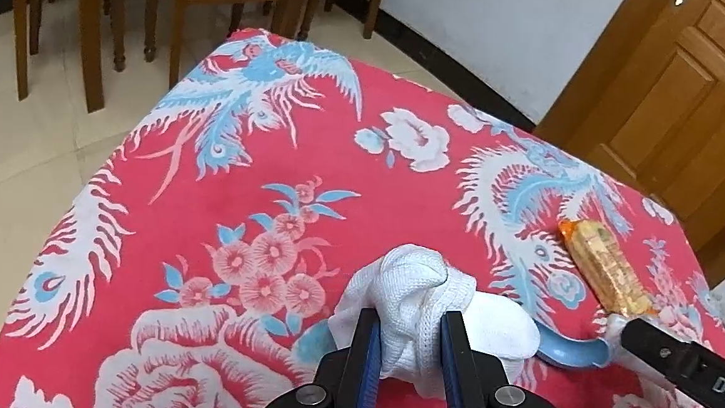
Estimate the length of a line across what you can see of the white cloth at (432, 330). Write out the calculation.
Physical span ≈ 4.3 cm
Edge pixels: (402, 378), (469, 275)
Span in the image = √((469 - 402)² + (378 - 275)²) = 123 px
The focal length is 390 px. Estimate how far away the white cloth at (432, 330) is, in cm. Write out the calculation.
Distance from the camera = focal length × physical span / span in the image = 390 × 4.3 / 123 = 13.6 cm
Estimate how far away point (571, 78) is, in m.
1.30
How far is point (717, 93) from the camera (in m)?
1.10
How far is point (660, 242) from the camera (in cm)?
37.3
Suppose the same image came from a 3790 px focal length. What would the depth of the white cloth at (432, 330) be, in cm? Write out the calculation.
Distance from the camera = focal length × physical span / span in the image = 3790 × 4.3 / 123 = 132.5 cm
